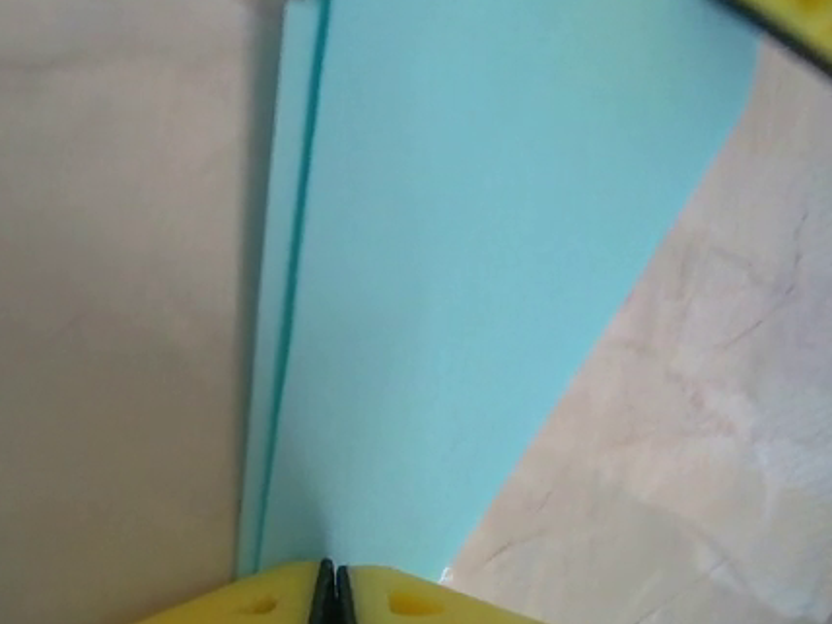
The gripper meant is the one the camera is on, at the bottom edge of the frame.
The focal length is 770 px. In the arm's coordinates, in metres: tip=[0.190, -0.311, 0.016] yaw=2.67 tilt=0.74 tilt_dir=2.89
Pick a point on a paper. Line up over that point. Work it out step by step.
Paper: at (492, 238)
Going straight down, the gripper lands at: (318, 594)
Gap right in the picture: about 0.030 m
Gap up in the picture: about 0.041 m
Picture right, in the arm's axes = (cos(yaw), sin(yaw)) = (cos(2.67), sin(2.67)) = (-0.891, 0.454)
Picture up, in the arm's axes = (-sin(yaw), cos(yaw)) = (-0.454, -0.891)
Move = gap right * picture right + gap up * picture up = 0.030 * (-0.891, 0.454) + 0.041 * (-0.454, -0.891) = (-0.045, -0.023) m
Target = tip + move = (0.190, -0.311) + (-0.045, -0.023) = (0.145, -0.334) m
Distance to move = sqrt((-0.045)^2 + (-0.023)^2) = 0.051 m
Lined up before the move (within 0.02 m)? 0.051 >= 0.02, so no
